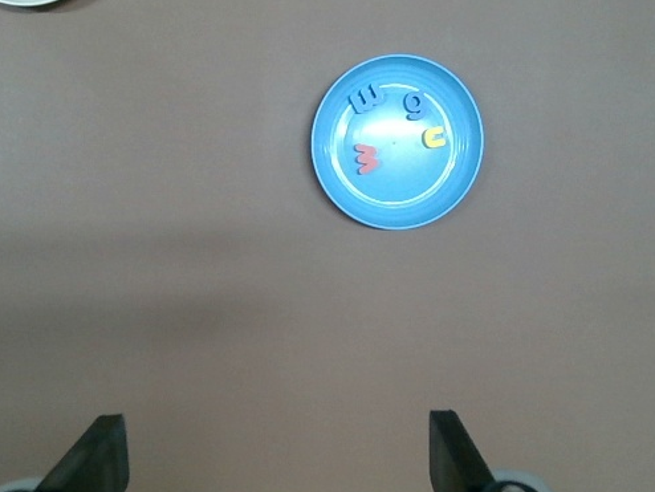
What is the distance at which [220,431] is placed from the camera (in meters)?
0.644

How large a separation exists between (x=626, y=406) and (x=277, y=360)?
0.453m

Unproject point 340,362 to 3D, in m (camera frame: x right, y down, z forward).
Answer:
(0.015, 0.144, 0.641)

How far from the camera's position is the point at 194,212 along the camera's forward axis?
60.5 cm

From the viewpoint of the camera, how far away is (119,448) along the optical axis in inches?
5.73

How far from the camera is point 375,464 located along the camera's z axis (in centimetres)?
66.2

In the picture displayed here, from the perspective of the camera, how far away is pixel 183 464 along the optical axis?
2.121 feet

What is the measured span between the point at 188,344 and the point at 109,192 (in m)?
0.205

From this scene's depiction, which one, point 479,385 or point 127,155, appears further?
point 479,385

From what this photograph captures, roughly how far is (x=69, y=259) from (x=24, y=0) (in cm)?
29.2

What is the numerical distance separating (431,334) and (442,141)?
9.31 inches

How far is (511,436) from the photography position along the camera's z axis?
66.8cm

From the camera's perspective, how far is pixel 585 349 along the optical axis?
2.158 ft

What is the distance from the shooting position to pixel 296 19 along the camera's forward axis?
580mm

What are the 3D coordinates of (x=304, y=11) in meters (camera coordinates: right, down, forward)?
(-0.027, -0.269, 0.579)

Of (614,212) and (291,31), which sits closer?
(291,31)

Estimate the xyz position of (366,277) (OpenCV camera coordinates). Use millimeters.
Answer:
(47, 38, 628)

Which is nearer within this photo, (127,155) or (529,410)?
(127,155)

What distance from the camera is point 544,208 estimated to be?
62.9cm

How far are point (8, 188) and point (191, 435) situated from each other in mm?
371

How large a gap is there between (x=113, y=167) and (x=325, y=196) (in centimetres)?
25.2
